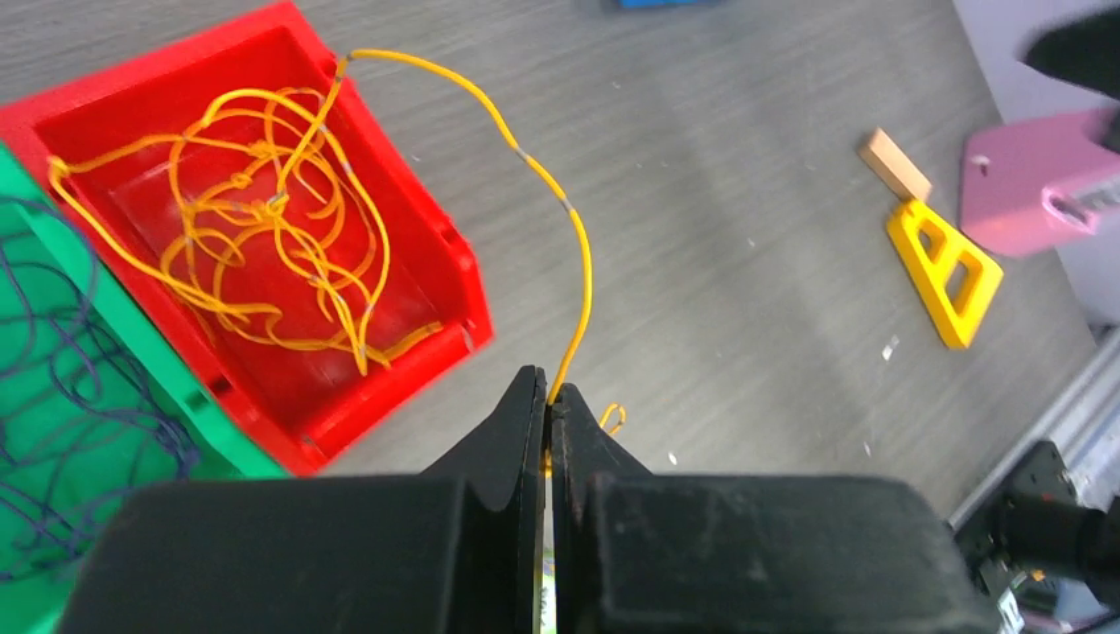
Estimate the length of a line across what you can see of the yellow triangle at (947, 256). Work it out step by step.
True size ≈ 12.4 cm
Endpoints: (919, 200), (980, 322)
Size in the image = √((980 - 919)² + (322 - 200)²) = 136 px
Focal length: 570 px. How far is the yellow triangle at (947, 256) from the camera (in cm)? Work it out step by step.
Depth = focal length · true size / size in the image = 570 · 12.4 / 136 = 52.0 cm
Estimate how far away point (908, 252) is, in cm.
49.1
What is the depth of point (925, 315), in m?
0.504
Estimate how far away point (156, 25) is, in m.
0.293
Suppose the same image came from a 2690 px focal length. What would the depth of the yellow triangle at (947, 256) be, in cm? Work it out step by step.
Depth = focal length · true size / size in the image = 2690 · 12.4 / 136 = 245.3 cm
